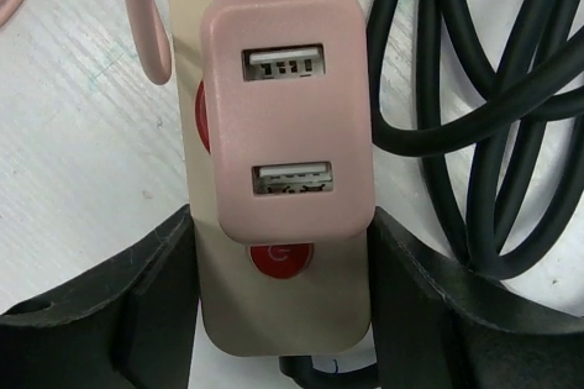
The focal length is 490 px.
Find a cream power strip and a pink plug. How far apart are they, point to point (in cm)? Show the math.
Cream power strip: pixel (292, 299), depth ~ 12.7 cm
Pink plug: pixel (283, 52), depth ~ 9.1 cm
Offset across the image ~ 5.7 cm
Depth offset = 12.7 - 9.1 = 3.6 cm
Total distance = sqrt(offset across the image**2 + depth offset**2) = sqrt(5.7**2 + 3.6**2) = 6.7 cm
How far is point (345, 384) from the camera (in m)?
0.158
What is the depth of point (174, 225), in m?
0.125
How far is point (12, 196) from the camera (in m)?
0.161
